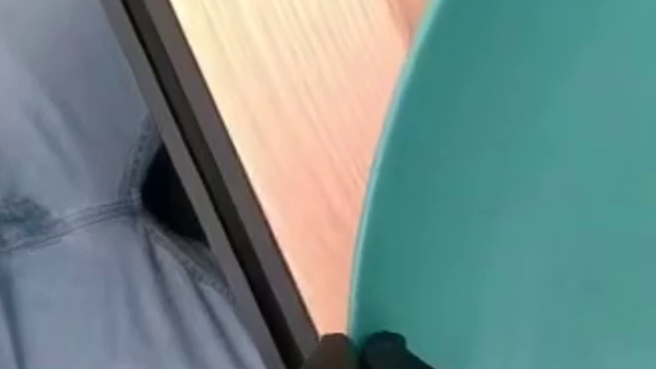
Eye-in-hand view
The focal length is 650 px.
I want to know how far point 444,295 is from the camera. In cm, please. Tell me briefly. In this image, the depth of point 444,295 is roughly 10.9 cm.
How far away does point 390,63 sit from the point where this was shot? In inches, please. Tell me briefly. The distance from the camera to point 390,63 is 4.5 in.
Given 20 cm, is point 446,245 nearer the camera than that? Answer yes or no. Yes
